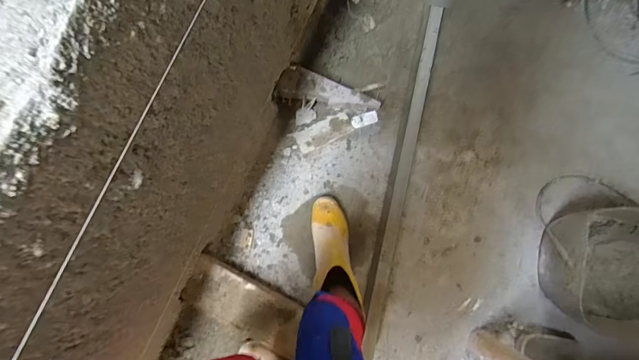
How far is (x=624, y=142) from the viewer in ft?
3.748

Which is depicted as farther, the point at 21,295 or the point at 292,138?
the point at 292,138

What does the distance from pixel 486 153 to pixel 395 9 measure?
1.883 ft

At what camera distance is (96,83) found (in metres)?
0.319

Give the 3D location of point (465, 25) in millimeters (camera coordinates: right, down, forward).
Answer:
(480, -508, 1179)

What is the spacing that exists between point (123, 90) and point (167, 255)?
0.424 metres

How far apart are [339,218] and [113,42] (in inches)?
32.19

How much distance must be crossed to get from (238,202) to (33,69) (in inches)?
32.68

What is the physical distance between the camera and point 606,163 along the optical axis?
1.159 metres

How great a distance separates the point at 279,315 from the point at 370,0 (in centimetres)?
104.4

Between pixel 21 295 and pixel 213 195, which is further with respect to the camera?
pixel 213 195

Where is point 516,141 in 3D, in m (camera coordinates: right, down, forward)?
(0.647, -0.126, 1.177)

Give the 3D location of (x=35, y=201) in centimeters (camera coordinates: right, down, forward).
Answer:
(-24.4, 1.8, 31.0)

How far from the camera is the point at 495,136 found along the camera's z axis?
1.169 m

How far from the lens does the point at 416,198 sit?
114.9 centimetres

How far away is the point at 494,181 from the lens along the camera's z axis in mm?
1164

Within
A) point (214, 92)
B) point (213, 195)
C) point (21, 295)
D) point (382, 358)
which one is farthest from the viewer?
point (382, 358)

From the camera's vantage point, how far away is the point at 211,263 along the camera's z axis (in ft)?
3.392

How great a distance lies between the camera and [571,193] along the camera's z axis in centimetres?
116.3

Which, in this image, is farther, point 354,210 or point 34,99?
point 354,210

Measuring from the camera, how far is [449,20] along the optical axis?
1.203 meters

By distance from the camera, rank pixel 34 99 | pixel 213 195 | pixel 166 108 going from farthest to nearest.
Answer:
pixel 213 195, pixel 166 108, pixel 34 99

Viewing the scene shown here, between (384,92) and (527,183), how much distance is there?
54.7cm
